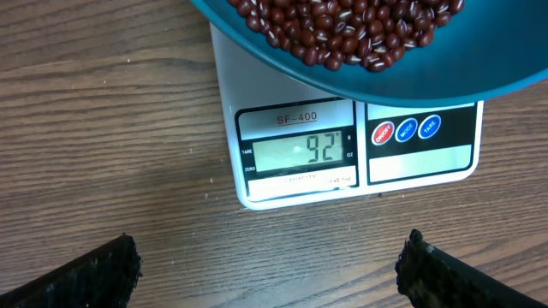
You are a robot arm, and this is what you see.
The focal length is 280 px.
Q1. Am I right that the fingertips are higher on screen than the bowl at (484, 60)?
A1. no

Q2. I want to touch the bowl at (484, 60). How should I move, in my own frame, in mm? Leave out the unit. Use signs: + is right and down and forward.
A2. (+78, -59, +36)

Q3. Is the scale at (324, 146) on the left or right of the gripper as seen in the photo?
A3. right

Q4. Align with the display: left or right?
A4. right

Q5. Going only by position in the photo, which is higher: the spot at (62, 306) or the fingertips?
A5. the fingertips

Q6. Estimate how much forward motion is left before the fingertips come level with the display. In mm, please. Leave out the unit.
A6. 76

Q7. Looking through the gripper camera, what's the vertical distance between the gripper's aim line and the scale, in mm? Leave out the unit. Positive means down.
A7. -5

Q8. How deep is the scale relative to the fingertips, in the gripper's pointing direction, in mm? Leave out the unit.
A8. 78

